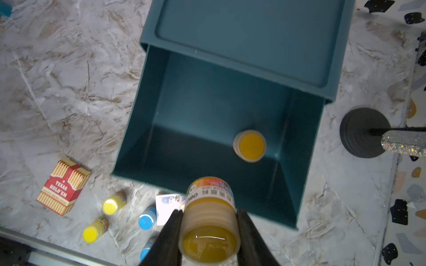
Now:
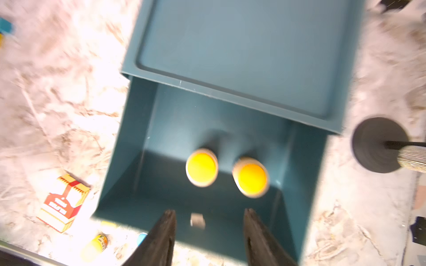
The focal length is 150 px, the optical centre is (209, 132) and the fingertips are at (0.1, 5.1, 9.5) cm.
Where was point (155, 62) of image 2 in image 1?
[173, 33]
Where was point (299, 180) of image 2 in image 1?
[296, 150]
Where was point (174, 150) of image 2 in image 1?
[181, 125]
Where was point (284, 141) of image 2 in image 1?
[282, 117]
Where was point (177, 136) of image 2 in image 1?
[184, 112]
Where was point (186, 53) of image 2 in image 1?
[200, 26]
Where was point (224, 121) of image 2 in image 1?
[228, 98]
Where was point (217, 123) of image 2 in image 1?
[221, 100]
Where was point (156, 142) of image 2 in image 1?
[164, 118]
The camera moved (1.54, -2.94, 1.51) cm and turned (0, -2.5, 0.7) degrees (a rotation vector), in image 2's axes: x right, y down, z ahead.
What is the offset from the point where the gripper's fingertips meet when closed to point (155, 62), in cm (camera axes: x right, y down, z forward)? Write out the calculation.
Match in image 1: (173, 33)
Lens distortion: small, but non-square pixels can throw off triangulation
Depth by eye ≈ 12.3 cm
Right of the camera ≈ -4.5 cm
Down from the camera ≈ -5.4 cm
Offset = (right, down, depth) − fingertips = (-4.5, -5.4, 12.3) − (0.1, 5.1, 9.5) = (-4.6, -10.5, 2.8) cm
Between the fingers? no
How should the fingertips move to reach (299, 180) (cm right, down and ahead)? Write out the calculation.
Match in image 1: (296, 150)
Lens distortion: small
Without the rotation = (296, 150) rotated by (0, 2.5, -0.7) degrees = (305, 149)
Disparity in y = 149 − 180 = -31 px
Pixels from centre = 149 − 132 = 17 px
Depth = (focal length × move down − pixels from centre × move ahead) / disparity = (150 × (-2.94) − 17 × 1.51) / (-31) = (-441 − 25.67) / (-31) = -466.67 / (-31) = 15.1 cm
Right of the camera ≈ 9.0 cm
Down from the camera ≈ 4.5 cm
Offset = (right, down, depth) − fingertips = (9.0, 4.5, 15.1) − (0.1, 5.1, 9.5) = (8.9, -0.6, 5.6) cm
Between the fingers? no
